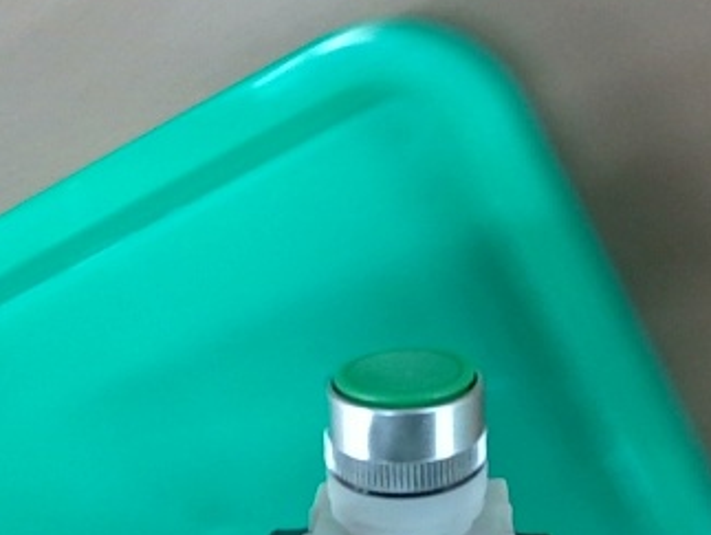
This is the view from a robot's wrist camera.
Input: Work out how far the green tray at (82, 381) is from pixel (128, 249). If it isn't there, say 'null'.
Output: 52 millimeters
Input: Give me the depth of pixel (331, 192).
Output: 251 millimeters
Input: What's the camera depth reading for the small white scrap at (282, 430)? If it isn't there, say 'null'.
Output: null
